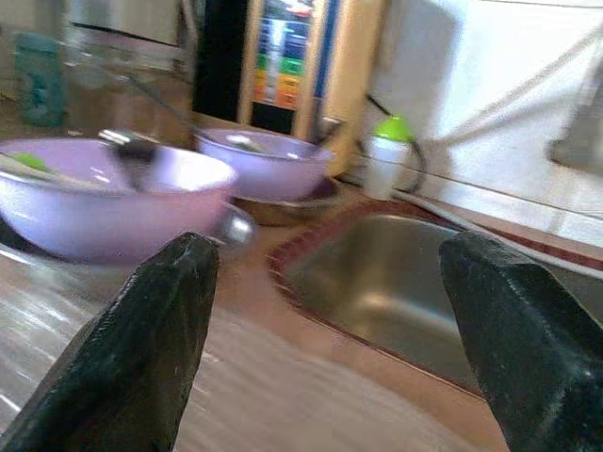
Check: the spot at pixel x=496, y=185 nearer than 110 centimeters to camera?
Yes.
Could you estimate how far the spot at pixel x=248, y=34 is from the camera? Reply in plain English.
I'd say 48.2 centimeters.
Tell me the distance from the viewpoint to the spot at pixel x=511, y=366. Reply in plain English.
It's 7.0 centimeters away.
Tell me how far into the scene the spot at pixel x=602, y=118 sits, measured from the camera. Reply in plain English.
46.7 centimeters.
depth of the spot at pixel x=147, y=97
Reply in plain English.
Somewhere near 43.6 centimeters.
Tell me the distance from the viewpoint to the spot at pixel x=494, y=98. Reply in plain English.
Around 51.9 centimeters.
From where this photo was taken, how far away is the spot at pixel x=424, y=215? Reply in plain English.
51.5 centimeters.
